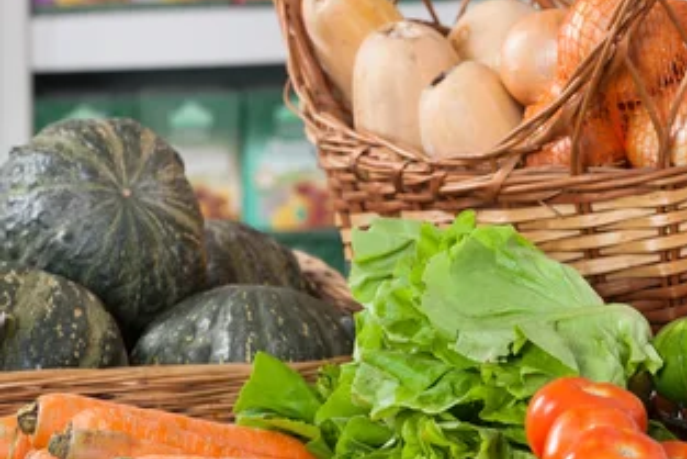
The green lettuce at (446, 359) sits 2.134 meters from the camera.
